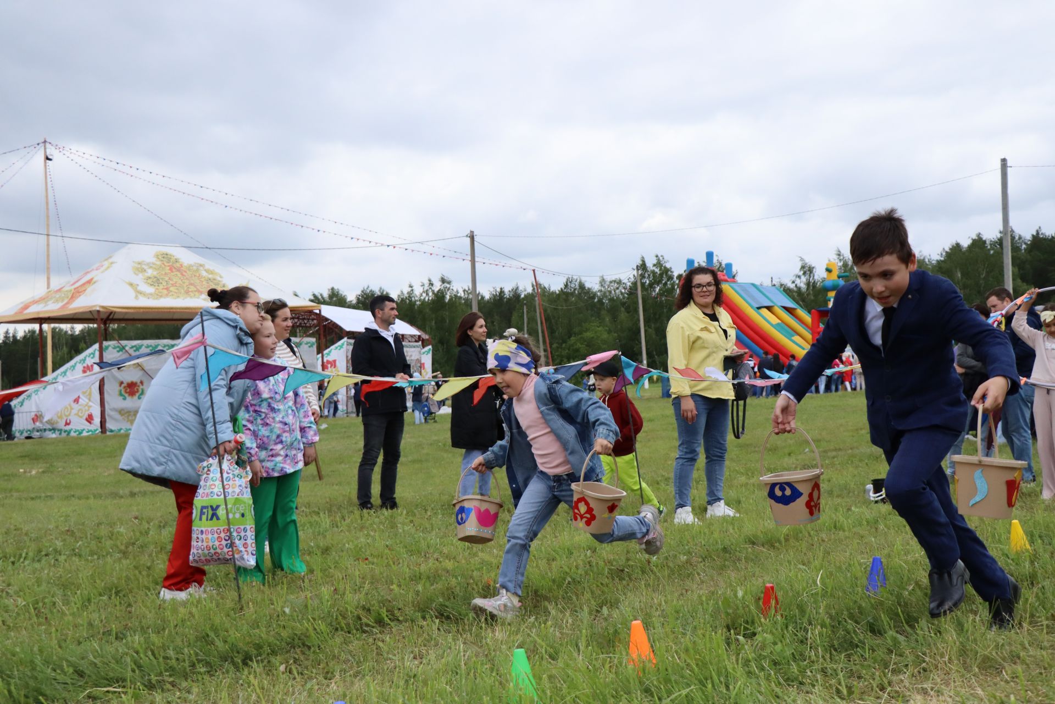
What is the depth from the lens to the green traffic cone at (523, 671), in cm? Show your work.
Edge pixels: (518, 648), (534, 701)
Actual size across the line of sight: about 20.8 cm
Size in the image = sqrt((534 - 518)^2 + (701 - 648)^2) = 55 px
Focal length: about 820 px
Depth = focal length * actual size / size in the image = 820 * 20.8 / 55 = 310.1 cm
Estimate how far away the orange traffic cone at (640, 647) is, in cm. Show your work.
Edge pixels: (636, 619), (640, 666)
Actual size across the line of sight: about 18.7 cm
Size in the image = sqrt((640 - 636)^2 + (666 - 619)^2) = 47 px
Depth = focal length * actual size / size in the image = 820 * 18.7 / 47 = 326.3 cm
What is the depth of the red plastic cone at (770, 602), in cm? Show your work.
Edge pixels: (767, 583), (771, 614)
Actual size across the line of sight: about 13.9 cm
Size in the image = sqrt((771 - 767)^2 + (614 - 583)^2) = 31 px
Depth = focal length * actual size / size in the image = 820 * 13.9 / 31 = 367.7 cm
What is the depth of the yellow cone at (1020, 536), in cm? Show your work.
Edge pixels: (1016, 519), (1018, 552)
Actual size across the line of sight: about 18.0 cm
Size in the image = sqrt((1018 - 1016)^2 + (552 - 519)^2) = 33 px
Depth = focal length * actual size / size in the image = 820 * 18.0 / 33 = 447.3 cm
